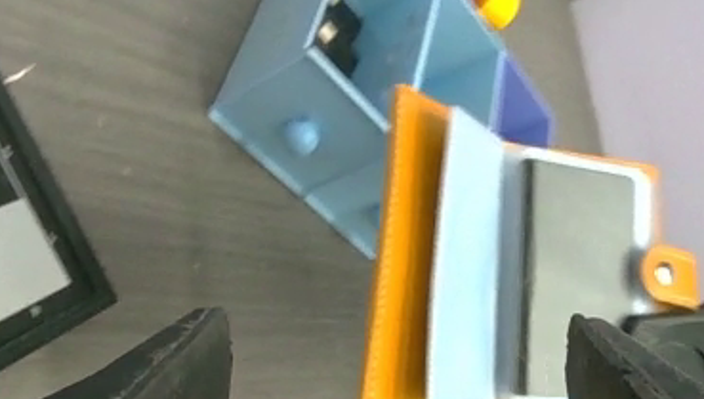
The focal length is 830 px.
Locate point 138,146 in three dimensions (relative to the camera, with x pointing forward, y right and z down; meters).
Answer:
(0.390, -0.098, -0.024)

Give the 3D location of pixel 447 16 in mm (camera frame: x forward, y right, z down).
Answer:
(546, 64, -120)

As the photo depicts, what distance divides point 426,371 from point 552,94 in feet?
2.060

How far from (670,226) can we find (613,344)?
2.580ft

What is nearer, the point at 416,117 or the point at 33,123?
the point at 416,117

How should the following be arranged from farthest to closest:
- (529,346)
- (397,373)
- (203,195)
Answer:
(203,195), (529,346), (397,373)

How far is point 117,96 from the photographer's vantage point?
390 mm

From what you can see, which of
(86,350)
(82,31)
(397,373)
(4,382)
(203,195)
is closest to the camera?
(397,373)

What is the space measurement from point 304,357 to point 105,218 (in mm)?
129

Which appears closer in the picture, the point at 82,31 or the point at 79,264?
the point at 79,264

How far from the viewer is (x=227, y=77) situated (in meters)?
0.446

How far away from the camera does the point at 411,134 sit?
0.812ft

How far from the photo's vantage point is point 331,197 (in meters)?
0.464

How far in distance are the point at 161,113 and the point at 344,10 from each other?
175 mm

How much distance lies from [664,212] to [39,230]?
2.302 ft

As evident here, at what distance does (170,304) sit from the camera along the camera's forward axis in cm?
37.5

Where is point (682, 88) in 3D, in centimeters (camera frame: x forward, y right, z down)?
(86.8, 35.7, -11.9)

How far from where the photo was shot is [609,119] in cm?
91.3

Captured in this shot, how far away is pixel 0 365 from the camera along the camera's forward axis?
285 mm

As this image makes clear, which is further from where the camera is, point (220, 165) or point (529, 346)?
point (220, 165)

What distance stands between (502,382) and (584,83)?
0.694 m

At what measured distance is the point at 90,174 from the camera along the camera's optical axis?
14.37 inches

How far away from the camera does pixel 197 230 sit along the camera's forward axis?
403 millimetres
